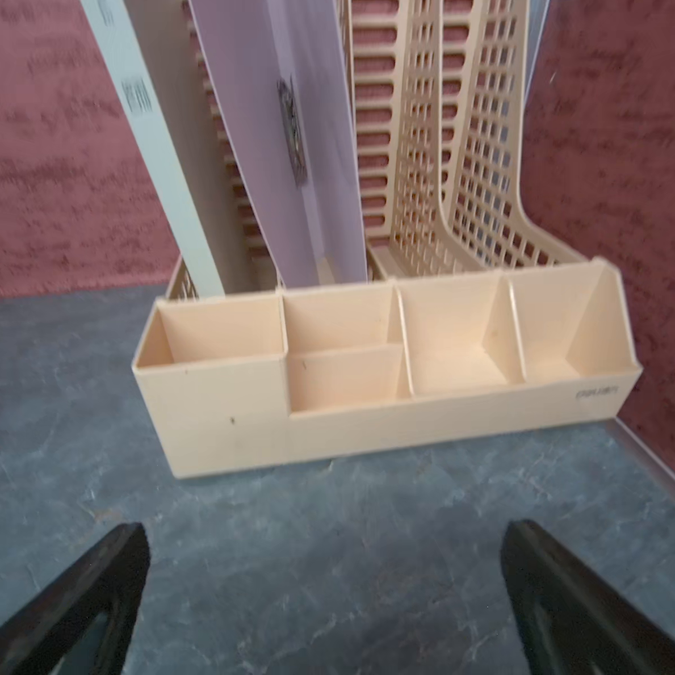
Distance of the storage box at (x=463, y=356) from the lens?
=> The storage box at (x=463, y=356) sits about 30.7 cm away.
